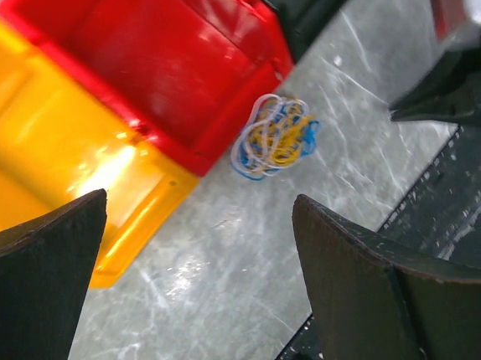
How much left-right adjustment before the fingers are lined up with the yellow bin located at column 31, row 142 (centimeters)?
left: 15 centimetres
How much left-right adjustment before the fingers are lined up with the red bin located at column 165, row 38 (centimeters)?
left: 4 centimetres
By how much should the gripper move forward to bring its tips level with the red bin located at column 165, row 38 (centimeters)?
around 19 centimetres
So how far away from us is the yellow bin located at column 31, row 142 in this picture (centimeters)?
around 29 centimetres
